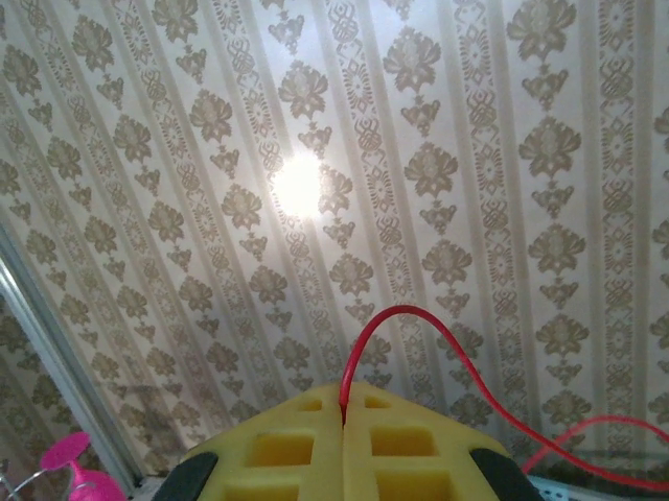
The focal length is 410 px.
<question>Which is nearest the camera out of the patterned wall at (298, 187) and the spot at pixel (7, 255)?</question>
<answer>patterned wall at (298, 187)</answer>
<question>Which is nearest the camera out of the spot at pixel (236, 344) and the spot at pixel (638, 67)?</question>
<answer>spot at pixel (638, 67)</answer>
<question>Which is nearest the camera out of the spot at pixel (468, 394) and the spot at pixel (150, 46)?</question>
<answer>spot at pixel (150, 46)</answer>
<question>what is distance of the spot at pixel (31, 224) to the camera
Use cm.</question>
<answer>72.9</answer>
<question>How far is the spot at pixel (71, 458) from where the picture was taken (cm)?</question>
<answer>67.2</answer>
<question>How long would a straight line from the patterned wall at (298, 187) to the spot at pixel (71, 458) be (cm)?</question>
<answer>59.1</answer>
